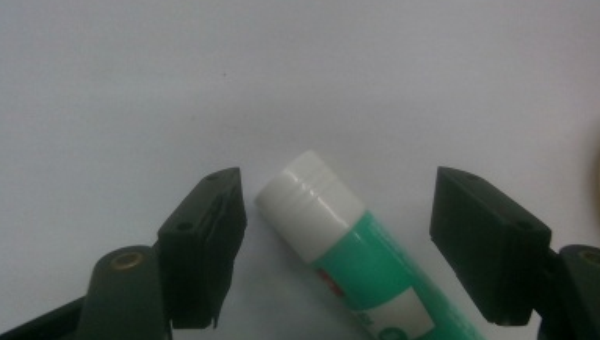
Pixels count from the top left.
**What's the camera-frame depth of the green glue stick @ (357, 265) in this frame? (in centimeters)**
It's about 9.5 centimeters away.

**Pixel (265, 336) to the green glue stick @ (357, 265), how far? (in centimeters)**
The distance is about 4.2 centimeters.

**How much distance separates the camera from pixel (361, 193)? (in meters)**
It's about 0.126 meters away.

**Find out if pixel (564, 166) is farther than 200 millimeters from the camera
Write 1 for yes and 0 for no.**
0

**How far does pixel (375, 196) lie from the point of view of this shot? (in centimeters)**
12.6 centimeters, roughly.

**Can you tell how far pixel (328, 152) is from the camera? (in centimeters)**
Depth: 12.8 centimeters.

